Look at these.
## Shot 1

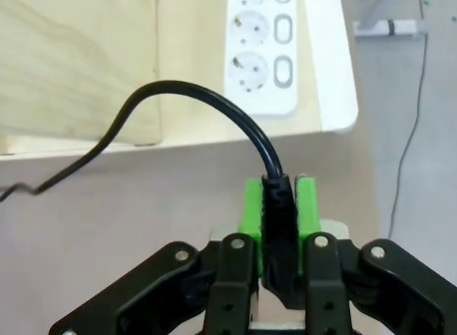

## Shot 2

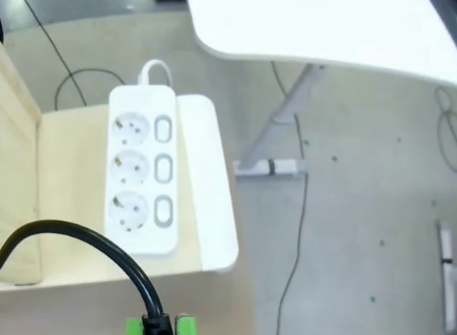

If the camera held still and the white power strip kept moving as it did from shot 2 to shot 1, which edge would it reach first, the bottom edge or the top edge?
the top edge
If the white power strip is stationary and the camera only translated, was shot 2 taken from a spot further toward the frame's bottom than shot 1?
no
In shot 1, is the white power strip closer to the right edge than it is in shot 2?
yes
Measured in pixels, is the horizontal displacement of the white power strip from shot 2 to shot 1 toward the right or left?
right
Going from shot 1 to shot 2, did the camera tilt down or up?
up
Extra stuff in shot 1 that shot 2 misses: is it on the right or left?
left
